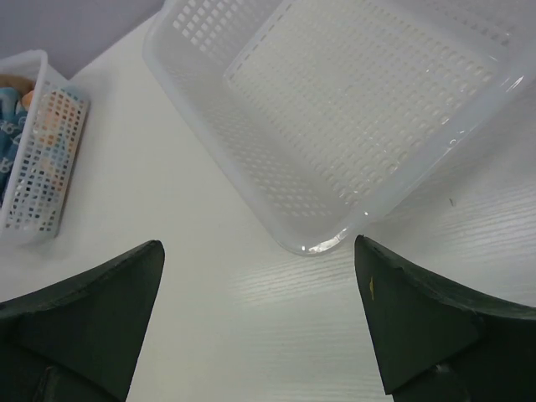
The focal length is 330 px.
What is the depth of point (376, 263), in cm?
12.0
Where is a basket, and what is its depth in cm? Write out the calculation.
Pixel: (34, 196)
Opposite edges: (44, 51), (44, 239)
Size in pixels = 239 - 51 = 188 px
Actual size ≈ 31.5 cm
Distance from the camera = focal length · actual size / size in pixels = 330 · 31.5 / 188 = 55.3 cm
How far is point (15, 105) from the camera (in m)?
0.608
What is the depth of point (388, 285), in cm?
10.7
